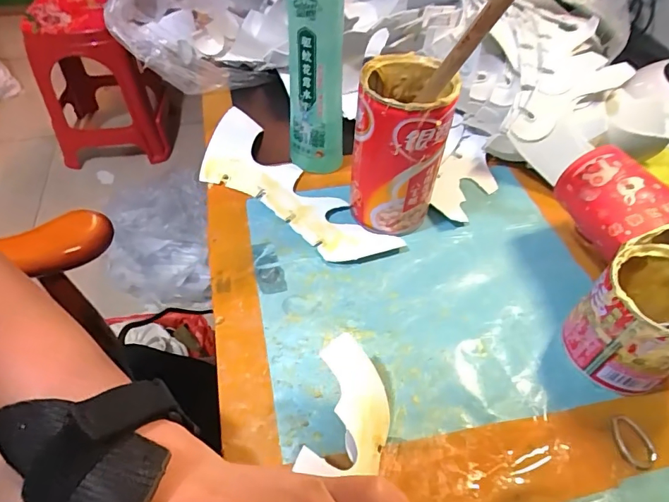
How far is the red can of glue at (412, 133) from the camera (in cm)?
33.1
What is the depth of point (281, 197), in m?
0.385
